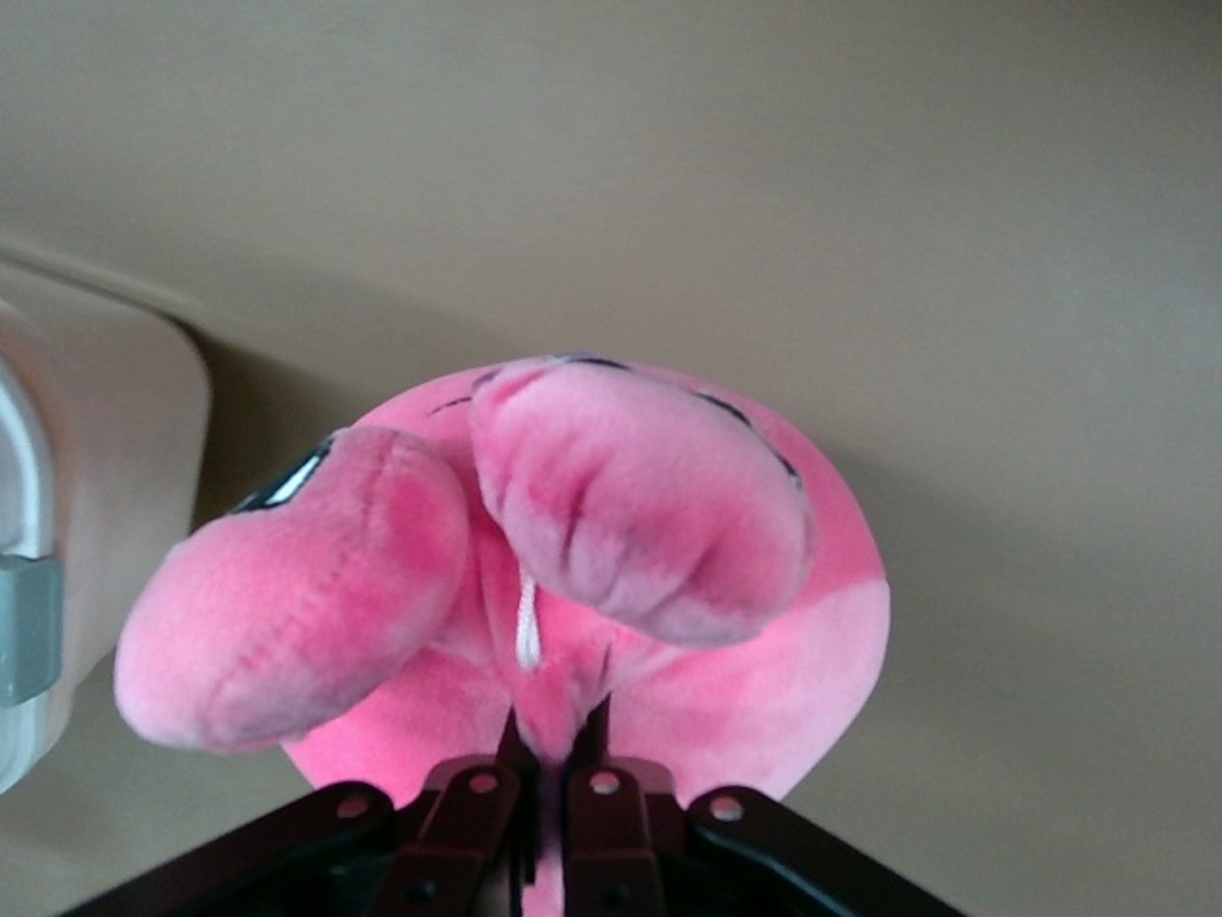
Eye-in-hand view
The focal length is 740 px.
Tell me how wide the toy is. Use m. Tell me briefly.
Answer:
roughly 0.071 metres
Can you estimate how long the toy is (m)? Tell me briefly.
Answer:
Roughly 0.154 metres.
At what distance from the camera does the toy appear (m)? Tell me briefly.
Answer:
Roughly 0.124 metres from the viewpoint.
